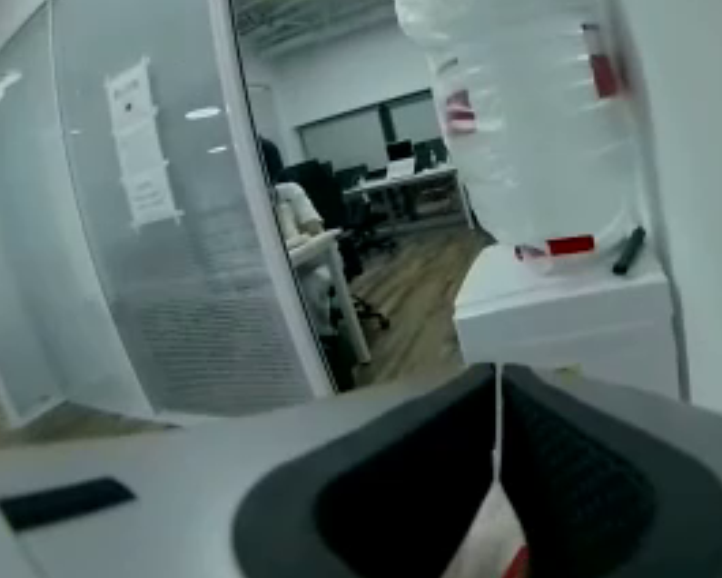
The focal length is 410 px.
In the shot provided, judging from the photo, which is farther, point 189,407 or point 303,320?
point 189,407

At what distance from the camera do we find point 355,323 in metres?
2.393

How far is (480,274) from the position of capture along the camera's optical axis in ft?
1.988

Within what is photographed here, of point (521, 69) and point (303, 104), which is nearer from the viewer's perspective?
point (521, 69)

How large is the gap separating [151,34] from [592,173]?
1.869 meters

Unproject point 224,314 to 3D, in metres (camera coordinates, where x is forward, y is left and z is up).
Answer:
(1.866, 0.579, -0.120)

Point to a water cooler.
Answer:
[573,320]

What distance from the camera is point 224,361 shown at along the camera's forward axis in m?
1.988

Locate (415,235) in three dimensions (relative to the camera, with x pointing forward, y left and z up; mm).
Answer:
(4683, -600, 587)

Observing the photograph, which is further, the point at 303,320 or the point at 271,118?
the point at 271,118

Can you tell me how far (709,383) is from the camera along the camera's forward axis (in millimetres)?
337

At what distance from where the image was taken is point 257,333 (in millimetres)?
1822

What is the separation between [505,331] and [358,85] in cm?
421.5

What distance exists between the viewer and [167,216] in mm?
1815

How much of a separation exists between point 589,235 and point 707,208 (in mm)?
215

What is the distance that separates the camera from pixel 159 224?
185.8 cm

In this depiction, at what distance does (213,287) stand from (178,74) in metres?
0.869

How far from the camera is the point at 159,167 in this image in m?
1.743
